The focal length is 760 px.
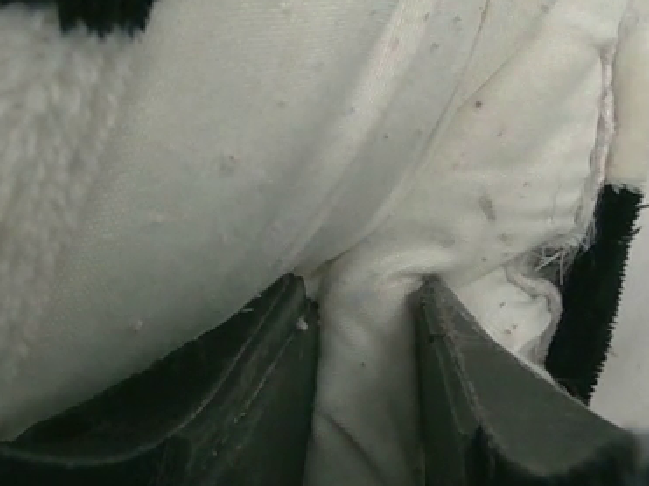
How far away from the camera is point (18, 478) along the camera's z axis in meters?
0.040

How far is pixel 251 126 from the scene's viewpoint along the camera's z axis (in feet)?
0.333

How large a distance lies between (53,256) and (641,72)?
0.115 meters

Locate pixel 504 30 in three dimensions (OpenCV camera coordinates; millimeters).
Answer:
(31, -37, 126)

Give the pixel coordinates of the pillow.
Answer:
(382,72)

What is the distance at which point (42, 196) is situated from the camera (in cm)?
8.5

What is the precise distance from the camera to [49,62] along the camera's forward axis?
0.261 ft

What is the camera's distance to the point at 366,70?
4.33 inches

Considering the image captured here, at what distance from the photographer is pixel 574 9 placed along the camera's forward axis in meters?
0.133

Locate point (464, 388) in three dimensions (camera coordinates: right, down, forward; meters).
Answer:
(0.016, 0.017, 0.086)

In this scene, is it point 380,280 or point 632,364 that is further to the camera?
point 632,364

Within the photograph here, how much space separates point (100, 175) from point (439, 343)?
1.98 inches

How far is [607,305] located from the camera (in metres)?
0.150

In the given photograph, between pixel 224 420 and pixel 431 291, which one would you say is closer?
pixel 224 420

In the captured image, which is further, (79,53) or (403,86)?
(403,86)

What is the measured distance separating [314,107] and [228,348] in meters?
0.036

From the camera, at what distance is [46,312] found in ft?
0.301

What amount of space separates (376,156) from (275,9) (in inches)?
1.27
